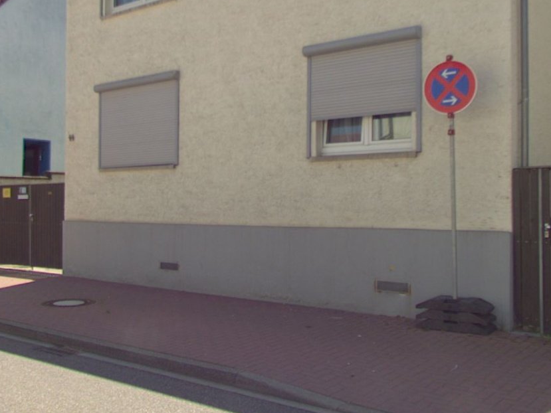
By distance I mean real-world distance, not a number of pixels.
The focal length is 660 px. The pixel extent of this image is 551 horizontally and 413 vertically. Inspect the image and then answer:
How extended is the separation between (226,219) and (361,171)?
2325 mm

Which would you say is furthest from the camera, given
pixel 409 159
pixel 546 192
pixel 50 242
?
pixel 50 242

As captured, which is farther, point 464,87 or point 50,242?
point 50,242

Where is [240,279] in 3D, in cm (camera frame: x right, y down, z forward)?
(-53, 104, 979)

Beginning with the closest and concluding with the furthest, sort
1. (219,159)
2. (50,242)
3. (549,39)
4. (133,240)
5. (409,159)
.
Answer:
1. (409,159)
2. (549,39)
3. (219,159)
4. (133,240)
5. (50,242)

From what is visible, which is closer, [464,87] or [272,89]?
[464,87]

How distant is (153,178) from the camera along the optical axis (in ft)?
35.9

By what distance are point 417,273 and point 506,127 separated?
6.32ft

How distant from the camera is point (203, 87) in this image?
408 inches

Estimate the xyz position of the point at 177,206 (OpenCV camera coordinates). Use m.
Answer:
(-1.59, 0.01, 10.63)

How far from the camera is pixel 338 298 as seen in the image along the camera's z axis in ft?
28.9

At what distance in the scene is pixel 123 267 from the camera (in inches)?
445

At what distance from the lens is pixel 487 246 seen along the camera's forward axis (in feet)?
25.4

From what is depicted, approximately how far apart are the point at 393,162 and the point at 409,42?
1.43 metres

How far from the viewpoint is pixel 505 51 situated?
7.65 meters

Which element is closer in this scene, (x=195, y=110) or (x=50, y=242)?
(x=195, y=110)

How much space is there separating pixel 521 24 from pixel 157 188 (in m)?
5.99

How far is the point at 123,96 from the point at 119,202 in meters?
1.81

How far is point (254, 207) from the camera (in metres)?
9.73

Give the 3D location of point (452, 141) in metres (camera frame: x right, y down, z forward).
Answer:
(2.04, -0.75, 7.99)

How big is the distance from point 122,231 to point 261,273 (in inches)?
122

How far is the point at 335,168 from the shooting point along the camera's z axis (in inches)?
351

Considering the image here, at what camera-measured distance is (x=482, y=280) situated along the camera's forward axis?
7757 mm
